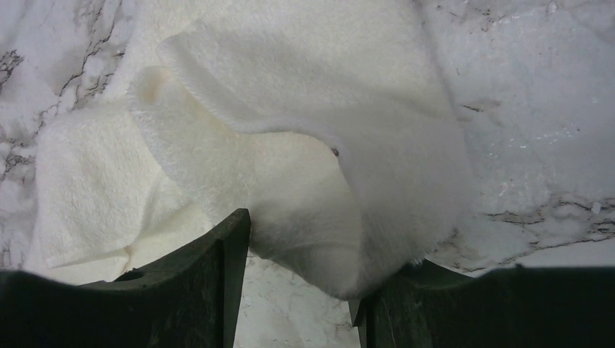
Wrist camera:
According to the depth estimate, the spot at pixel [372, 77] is 5.5 in from the camera.
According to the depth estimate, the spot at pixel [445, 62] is 5.2 in from the camera.
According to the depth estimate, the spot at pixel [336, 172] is 5.2 in from the camera.
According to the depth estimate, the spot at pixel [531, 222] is 5.3 in from the camera.
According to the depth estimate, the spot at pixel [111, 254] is 8.4 in from the camera.
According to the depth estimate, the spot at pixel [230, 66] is 6.0 in from the camera.
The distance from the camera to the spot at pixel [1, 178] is 12.0 in.
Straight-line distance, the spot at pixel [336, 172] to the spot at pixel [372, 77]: 1.8 in.
